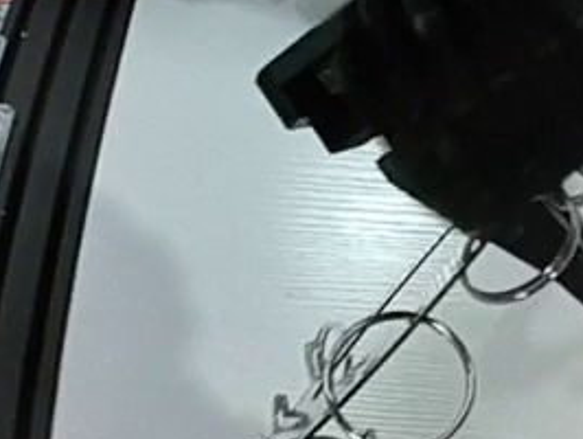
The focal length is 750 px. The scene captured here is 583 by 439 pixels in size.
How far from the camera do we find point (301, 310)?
397 mm

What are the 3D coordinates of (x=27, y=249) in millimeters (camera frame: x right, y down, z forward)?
(-149, 18, 405)

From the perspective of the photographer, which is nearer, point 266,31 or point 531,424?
point 531,424

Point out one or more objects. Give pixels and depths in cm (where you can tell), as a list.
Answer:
- black rail (58,214): 41.5 cm
- keyring (384,312)

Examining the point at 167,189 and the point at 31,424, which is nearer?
the point at 31,424

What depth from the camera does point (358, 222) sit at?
0.419 metres

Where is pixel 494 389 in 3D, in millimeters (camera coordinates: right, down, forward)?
(106, 91, 381)

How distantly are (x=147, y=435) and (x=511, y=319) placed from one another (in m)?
0.203

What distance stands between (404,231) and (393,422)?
107 mm

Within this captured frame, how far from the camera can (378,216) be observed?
1.380ft

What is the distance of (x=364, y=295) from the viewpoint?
0.401 metres

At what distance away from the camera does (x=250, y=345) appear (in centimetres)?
38.8

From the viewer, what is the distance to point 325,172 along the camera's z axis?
16.96 inches

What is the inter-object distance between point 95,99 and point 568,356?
1.033ft

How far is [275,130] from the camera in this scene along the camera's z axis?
441 millimetres

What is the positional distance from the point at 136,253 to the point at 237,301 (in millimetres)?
62

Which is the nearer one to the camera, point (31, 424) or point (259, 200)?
point (31, 424)

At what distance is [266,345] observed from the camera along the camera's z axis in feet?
1.273
